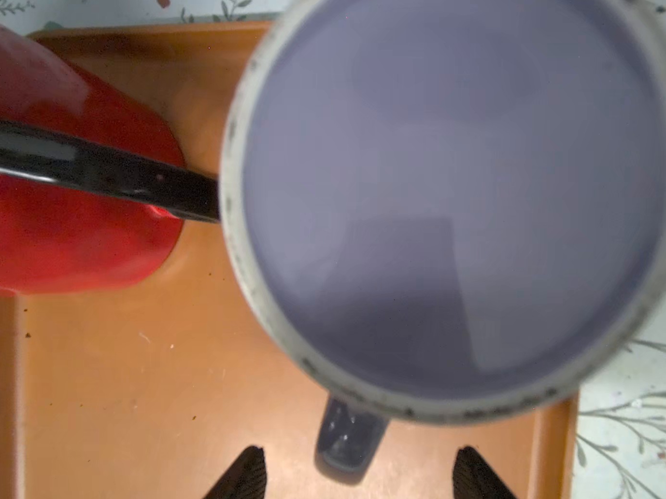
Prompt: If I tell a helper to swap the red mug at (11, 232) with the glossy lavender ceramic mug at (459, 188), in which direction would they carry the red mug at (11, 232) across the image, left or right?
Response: right

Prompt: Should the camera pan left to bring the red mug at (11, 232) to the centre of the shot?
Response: yes

